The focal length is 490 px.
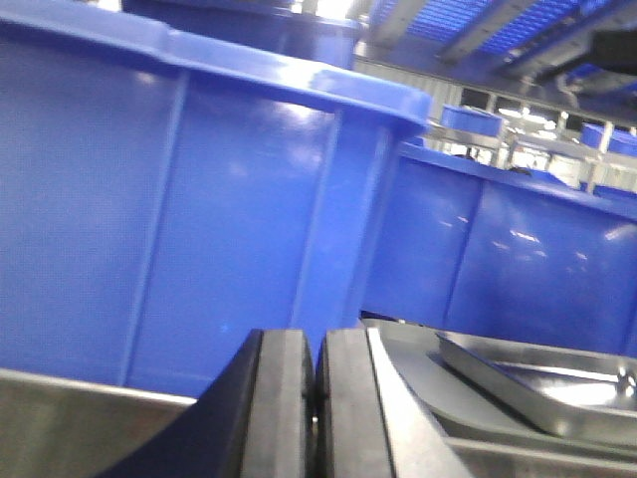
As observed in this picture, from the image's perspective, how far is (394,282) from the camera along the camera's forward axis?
0.514 m

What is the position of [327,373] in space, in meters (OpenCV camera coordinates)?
(0.004, 0.029, 0.091)

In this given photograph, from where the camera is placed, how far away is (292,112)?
229 millimetres

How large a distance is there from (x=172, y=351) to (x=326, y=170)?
11.3 cm

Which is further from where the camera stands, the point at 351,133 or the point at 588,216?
the point at 588,216

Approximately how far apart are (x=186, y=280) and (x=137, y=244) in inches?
1.09

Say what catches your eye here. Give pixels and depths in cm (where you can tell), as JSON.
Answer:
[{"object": "blue bin wall", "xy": [179, 219], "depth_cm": 23.0}, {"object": "shiny silver tray", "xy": [542, 385]}]

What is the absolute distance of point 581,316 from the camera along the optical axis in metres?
0.524

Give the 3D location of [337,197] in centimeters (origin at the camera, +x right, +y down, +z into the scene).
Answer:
(1.5, -0.9, 23.7)

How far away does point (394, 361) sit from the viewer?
425 mm

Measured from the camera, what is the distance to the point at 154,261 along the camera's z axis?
230 mm

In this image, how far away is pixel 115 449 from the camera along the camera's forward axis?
0.783 ft

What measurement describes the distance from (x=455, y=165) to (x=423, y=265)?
0.108 metres

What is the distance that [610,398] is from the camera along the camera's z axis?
44.0 cm

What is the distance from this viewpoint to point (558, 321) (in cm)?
52.2

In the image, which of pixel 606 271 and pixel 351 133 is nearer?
pixel 351 133

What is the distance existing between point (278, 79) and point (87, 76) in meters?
0.084

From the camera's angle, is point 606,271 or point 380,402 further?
point 606,271
